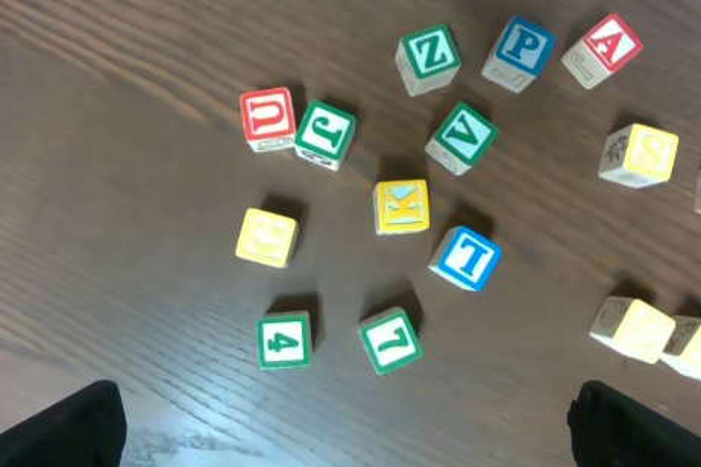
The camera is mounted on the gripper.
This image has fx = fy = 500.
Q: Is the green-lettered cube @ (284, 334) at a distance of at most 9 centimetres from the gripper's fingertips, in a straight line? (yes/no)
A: No.
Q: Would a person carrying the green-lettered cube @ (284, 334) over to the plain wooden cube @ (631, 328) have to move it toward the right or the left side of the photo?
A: Right.
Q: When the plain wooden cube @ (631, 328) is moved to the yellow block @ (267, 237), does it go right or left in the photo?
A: Left.
